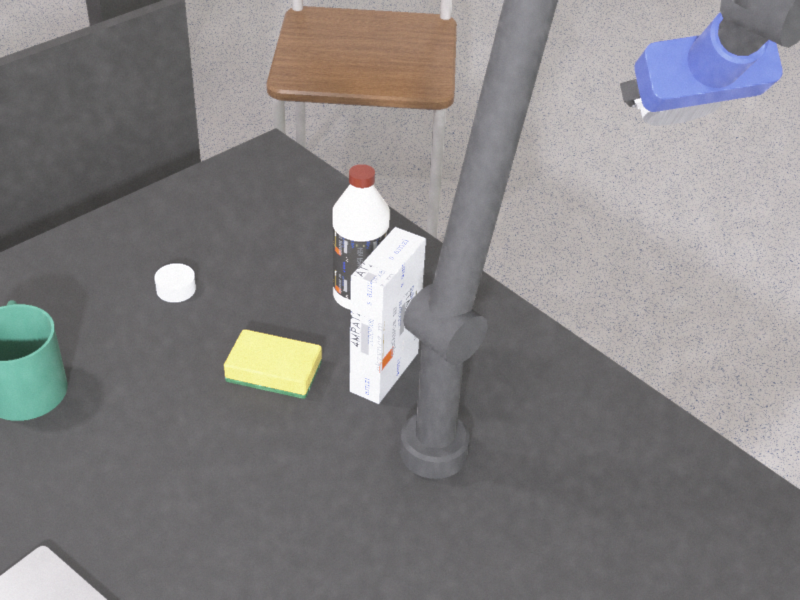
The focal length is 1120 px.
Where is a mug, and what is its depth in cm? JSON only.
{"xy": [33, 373], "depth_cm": 120.2}
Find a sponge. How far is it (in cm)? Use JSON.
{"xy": [273, 364], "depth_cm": 127.7}
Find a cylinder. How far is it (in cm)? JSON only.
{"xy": [175, 282], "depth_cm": 138.4}
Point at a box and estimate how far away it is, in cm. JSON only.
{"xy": [384, 314], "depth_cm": 118.8}
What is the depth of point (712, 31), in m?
1.01
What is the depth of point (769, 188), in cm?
316.4
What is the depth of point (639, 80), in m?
1.11
